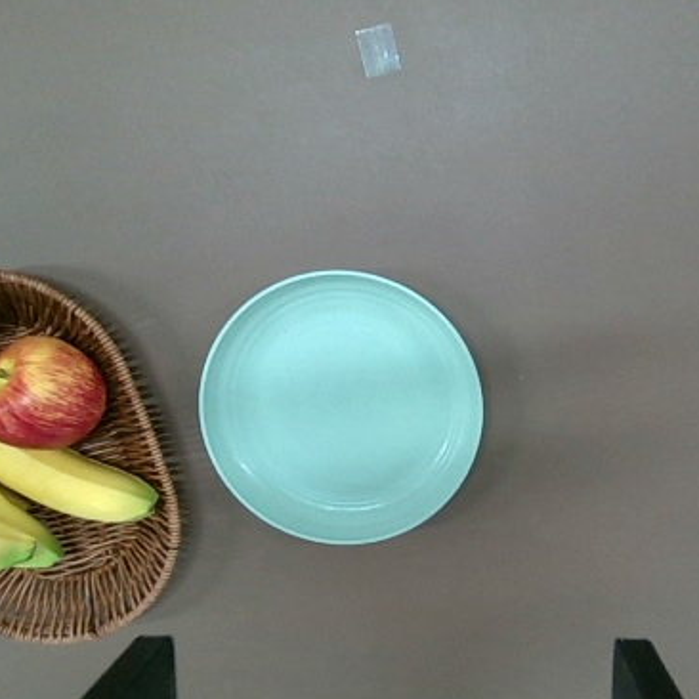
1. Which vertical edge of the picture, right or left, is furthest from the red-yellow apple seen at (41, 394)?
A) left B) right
B
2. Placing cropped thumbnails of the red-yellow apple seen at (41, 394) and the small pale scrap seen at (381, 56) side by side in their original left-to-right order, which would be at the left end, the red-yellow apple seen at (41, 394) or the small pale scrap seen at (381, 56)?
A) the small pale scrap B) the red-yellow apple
B
